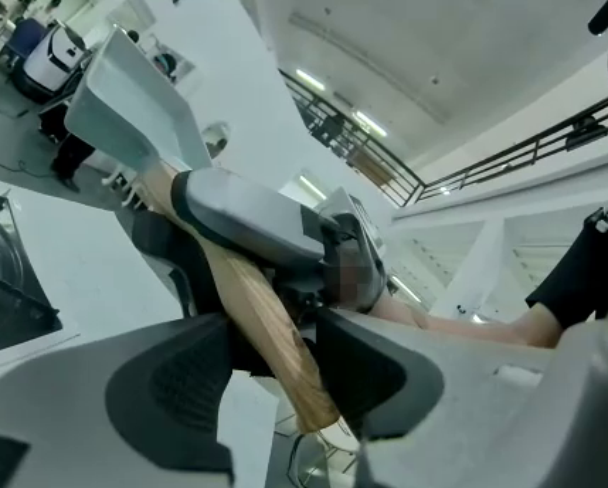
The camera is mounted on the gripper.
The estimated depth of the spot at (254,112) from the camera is 90.0 inches.
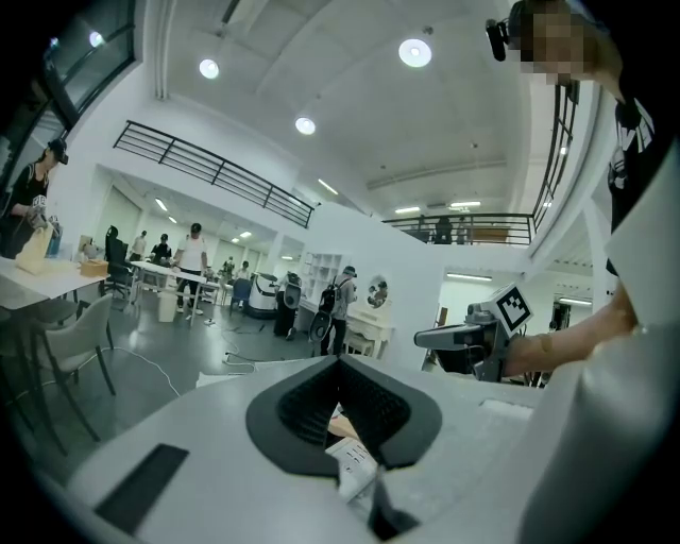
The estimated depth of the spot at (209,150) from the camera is 115.3 inches.
